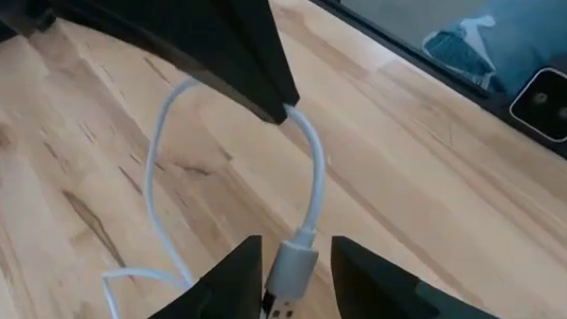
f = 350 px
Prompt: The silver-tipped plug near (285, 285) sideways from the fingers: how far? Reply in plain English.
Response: The left-right offset of the silver-tipped plug near (285, 285) with respect to the end effector is 0.3 cm to the left.

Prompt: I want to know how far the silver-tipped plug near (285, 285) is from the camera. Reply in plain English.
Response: From where the picture was taken, the silver-tipped plug near (285, 285) is about 10.9 cm away.

